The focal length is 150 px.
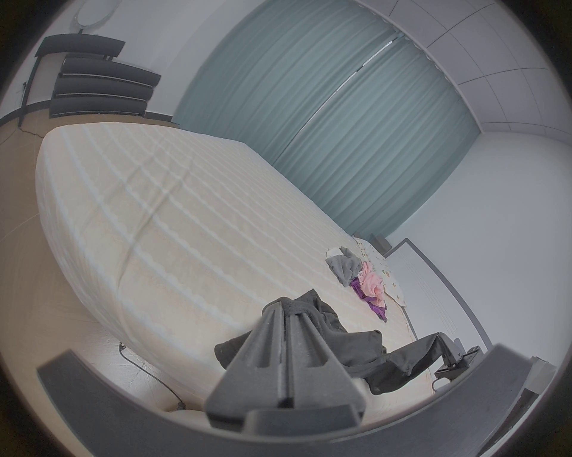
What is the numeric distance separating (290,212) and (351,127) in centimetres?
134.7

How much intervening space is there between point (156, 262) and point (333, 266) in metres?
0.615

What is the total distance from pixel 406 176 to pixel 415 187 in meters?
0.190

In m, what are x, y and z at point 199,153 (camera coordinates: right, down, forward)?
(-0.374, -0.326, 0.577)

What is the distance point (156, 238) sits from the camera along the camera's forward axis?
0.766 feet

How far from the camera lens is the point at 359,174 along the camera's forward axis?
5.203 ft

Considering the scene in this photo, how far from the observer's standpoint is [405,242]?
145.2 cm

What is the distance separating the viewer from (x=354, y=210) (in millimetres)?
1768

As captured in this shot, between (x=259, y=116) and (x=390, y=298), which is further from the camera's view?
(x=259, y=116)

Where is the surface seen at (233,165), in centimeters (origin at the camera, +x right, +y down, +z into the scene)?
(-26.9, -32.5, 74.3)

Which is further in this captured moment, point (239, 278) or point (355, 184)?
point (355, 184)

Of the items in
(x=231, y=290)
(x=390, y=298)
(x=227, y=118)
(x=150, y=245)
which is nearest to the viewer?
(x=150, y=245)

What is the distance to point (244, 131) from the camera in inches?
62.60

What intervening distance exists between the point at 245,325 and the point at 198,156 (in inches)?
24.92

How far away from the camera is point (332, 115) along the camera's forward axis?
1.378 m

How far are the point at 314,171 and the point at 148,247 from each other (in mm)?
1695

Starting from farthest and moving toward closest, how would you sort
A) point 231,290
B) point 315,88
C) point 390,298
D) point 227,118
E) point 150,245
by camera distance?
point 227,118, point 315,88, point 390,298, point 231,290, point 150,245

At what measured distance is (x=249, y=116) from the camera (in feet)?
4.943

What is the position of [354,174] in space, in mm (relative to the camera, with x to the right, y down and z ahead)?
(778, -611, 1597)

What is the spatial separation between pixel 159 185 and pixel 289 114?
163.3 cm

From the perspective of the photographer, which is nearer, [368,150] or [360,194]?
[368,150]

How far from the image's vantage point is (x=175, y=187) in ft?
1.152

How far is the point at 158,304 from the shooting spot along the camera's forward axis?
0.172 metres
